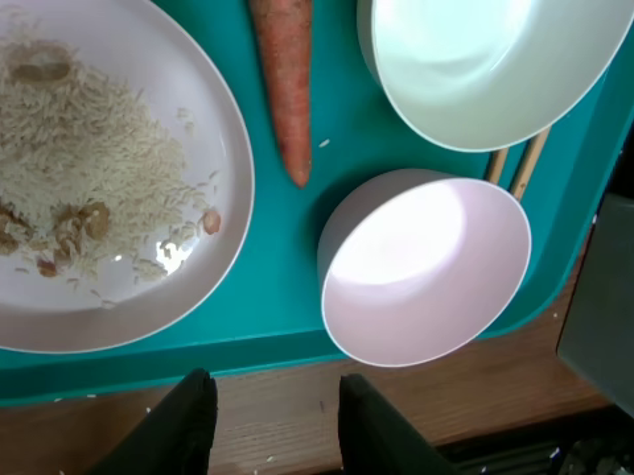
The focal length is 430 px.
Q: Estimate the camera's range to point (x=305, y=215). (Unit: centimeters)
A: It's 24.7 cm away.
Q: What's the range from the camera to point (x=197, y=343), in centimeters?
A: 27.0 cm from the camera.
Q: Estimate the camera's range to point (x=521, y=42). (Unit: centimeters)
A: It's 22.2 cm away.
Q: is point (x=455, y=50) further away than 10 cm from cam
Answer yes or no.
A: yes
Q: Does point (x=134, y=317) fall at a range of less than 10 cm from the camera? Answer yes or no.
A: no
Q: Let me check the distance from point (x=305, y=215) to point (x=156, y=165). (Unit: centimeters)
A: It's about 8.7 cm.
